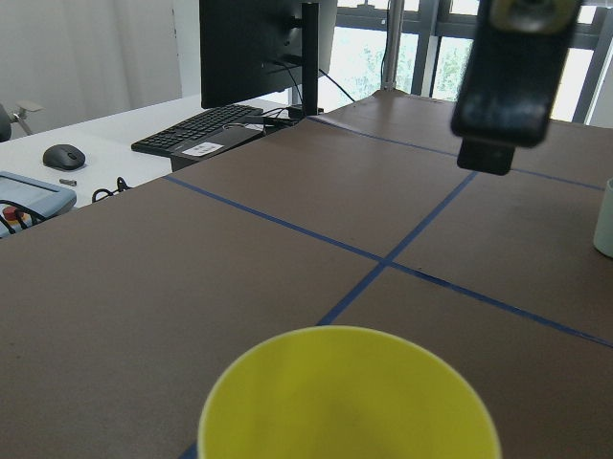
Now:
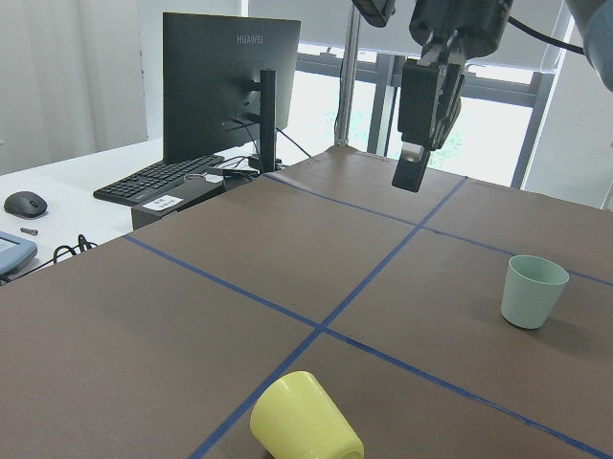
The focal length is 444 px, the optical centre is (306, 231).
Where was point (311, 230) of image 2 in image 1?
[364, 168]
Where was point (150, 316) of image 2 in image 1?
[197, 251]
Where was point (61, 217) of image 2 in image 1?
[100, 169]
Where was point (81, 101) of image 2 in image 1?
[116, 66]
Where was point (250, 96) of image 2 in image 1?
[291, 34]
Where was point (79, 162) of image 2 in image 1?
[116, 118]
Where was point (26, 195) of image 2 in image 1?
[64, 148]
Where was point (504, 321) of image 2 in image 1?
[598, 254]
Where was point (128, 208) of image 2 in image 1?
[168, 159]
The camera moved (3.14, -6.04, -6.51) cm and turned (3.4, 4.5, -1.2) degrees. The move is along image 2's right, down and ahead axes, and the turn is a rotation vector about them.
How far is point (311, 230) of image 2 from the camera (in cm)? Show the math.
In image 1: (364, 168)
Lens distortion: small
Corrected for the turn = (364, 168) rotated by (-3.4, -4.5, 1.2) degrees = (330, 196)
Shift in y = 196 − 230 = -34 px
Pixels from centre = 196 − 231 = -35 px
Depth = (focal length × move down − pixels from centre × move ahead) / shift = (444 × (-6.04) − (-35) × (-6.51)) / (-34) = (-2681.76 − 227.85) / (-34) = -2909.61 / (-34) = 85.6 cm
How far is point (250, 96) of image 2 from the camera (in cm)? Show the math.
In image 1: (291, 34)
Lens distortion: small
Corrected for the turn = (291, 34) rotated by (-3.4, -4.5, 1.2) degrees = (260, 63)
Shift in y = 63 − 96 = -33 px
Pixels from centre = 63 − 231 = -168 px
Depth = (focal length × move down − pixels from centre × move ahead) / shift = (444 × (-6.04) − (-168) × (-6.51)) / (-33) = (-2681.76 − 1093.68) / (-33) = -3775.44 / (-33) = 114.4 cm
